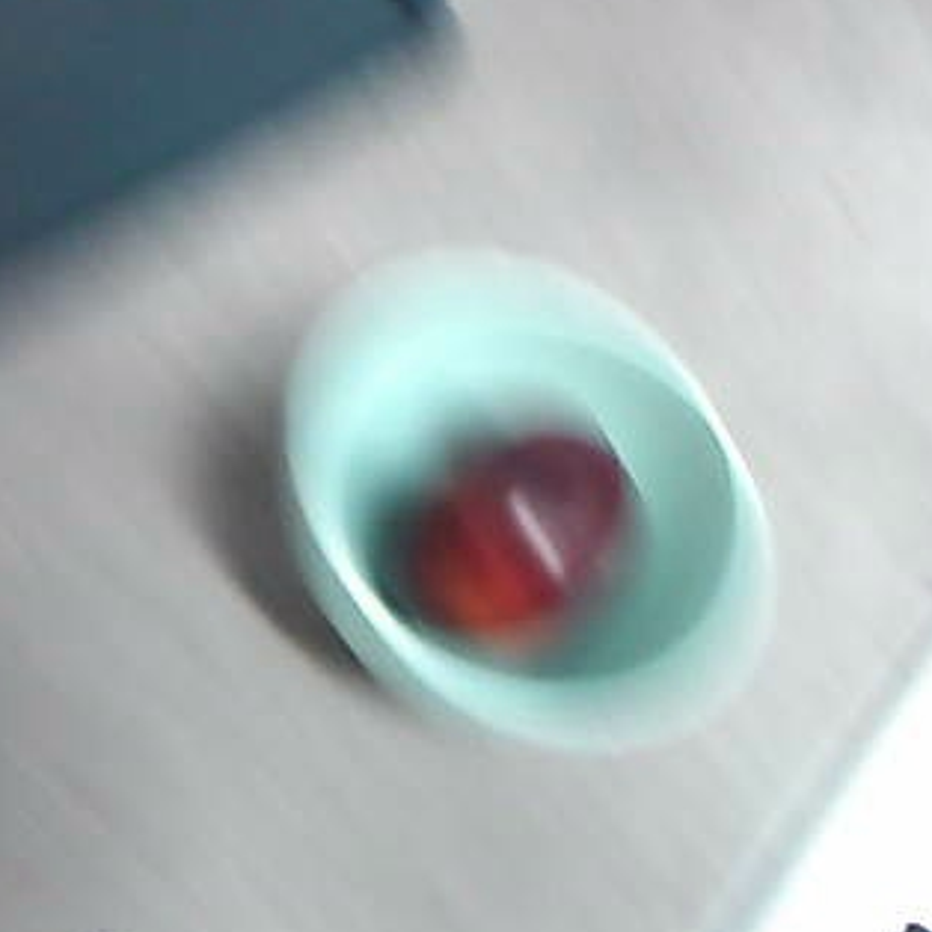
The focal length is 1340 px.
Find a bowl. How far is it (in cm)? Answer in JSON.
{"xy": [443, 354], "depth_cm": 35.4}
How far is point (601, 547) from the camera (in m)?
0.33
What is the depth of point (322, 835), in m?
0.33
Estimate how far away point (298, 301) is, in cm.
38.2
